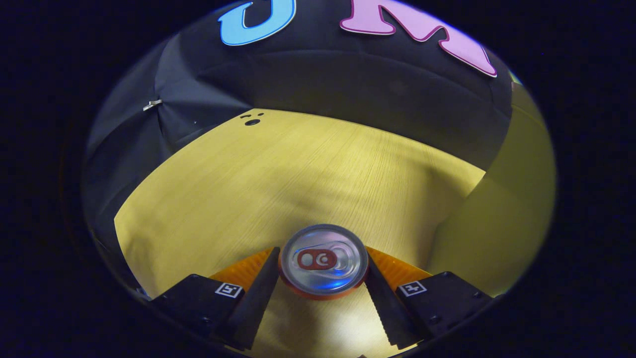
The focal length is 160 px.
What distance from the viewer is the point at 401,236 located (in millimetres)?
202

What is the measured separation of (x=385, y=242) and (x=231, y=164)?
0.350m

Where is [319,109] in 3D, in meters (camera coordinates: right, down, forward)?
(0.005, -0.272, 0.469)

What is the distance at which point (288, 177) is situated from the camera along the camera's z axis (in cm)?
29.2

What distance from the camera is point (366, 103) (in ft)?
1.223

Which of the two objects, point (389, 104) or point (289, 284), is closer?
point (289, 284)

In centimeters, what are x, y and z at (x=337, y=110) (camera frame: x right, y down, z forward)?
(5.9, -25.5, 44.1)

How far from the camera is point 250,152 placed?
14.04 inches

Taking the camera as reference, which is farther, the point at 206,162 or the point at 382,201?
the point at 206,162

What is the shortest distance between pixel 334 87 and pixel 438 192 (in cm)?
39.1

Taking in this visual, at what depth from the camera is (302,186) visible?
0.276 meters

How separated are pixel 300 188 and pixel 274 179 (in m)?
0.056

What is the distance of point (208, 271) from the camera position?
15.5cm

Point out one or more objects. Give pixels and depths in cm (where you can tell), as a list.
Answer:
- wooden table (278,168): 31.0 cm
- pale green bin (507,199)
- orange pop can (322,261): 8.5 cm

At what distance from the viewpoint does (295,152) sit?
34.8 centimetres

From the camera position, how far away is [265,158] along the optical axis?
337 mm

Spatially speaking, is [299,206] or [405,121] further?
[405,121]

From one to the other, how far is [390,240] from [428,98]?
366mm
